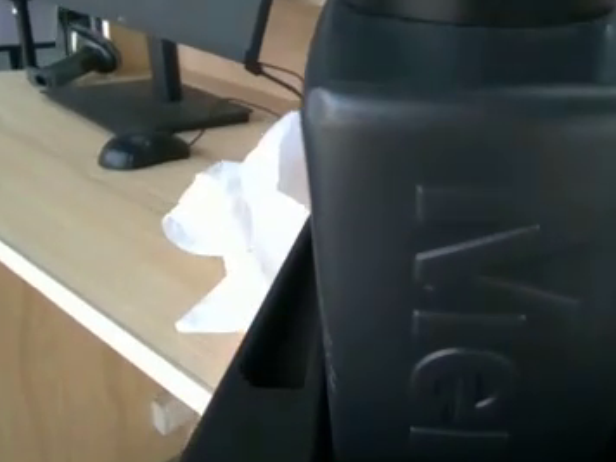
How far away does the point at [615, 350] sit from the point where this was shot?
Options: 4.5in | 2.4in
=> 2.4in
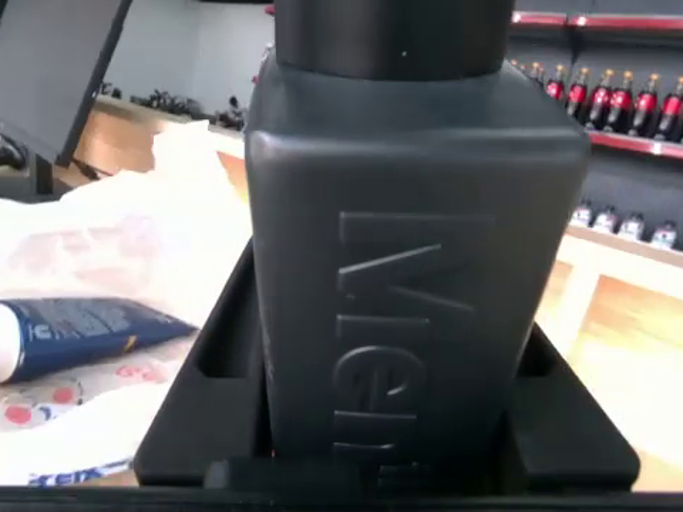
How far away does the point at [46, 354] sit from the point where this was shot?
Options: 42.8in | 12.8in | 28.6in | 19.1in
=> 12.8in
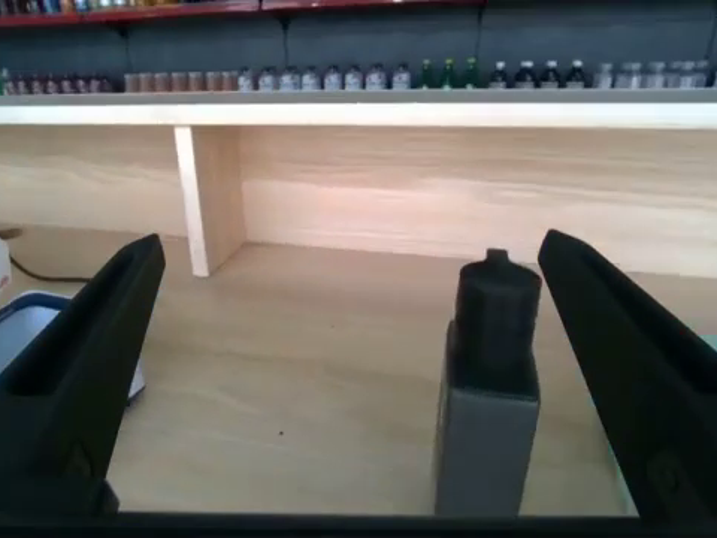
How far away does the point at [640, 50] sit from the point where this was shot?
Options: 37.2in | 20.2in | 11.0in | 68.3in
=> 68.3in
